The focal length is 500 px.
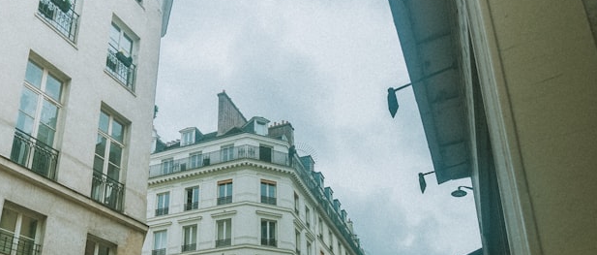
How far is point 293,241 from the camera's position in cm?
3701

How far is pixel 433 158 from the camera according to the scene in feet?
32.6

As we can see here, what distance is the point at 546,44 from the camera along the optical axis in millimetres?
2217

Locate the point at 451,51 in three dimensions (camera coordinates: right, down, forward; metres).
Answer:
(1.95, -0.97, 6.50)

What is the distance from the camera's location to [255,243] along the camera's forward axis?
35198mm

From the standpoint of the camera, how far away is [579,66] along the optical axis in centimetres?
210

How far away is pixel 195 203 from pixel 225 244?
4312mm

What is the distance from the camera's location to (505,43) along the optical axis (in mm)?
2324

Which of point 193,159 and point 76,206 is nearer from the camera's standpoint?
point 76,206

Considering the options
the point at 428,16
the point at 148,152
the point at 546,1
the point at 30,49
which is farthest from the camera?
the point at 148,152

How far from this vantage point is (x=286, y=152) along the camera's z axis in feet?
130

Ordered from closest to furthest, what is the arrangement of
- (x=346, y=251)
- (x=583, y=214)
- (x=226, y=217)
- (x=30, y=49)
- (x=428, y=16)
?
1. (x=583, y=214)
2. (x=428, y=16)
3. (x=30, y=49)
4. (x=226, y=217)
5. (x=346, y=251)

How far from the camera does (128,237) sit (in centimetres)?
1291

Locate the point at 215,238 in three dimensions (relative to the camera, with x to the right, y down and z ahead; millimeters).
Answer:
(-6069, 7995, 35752)

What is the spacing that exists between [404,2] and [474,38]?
2.25 metres

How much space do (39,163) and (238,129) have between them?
2939 cm

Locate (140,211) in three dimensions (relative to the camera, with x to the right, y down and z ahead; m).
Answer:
(-4.40, 2.35, 13.65)

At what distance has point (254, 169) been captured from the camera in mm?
37496

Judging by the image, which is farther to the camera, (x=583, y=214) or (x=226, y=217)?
(x=226, y=217)

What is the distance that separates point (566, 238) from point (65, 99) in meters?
12.3

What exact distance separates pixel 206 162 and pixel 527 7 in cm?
3753

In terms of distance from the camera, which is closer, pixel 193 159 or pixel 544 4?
pixel 544 4

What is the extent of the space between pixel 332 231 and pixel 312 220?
641cm
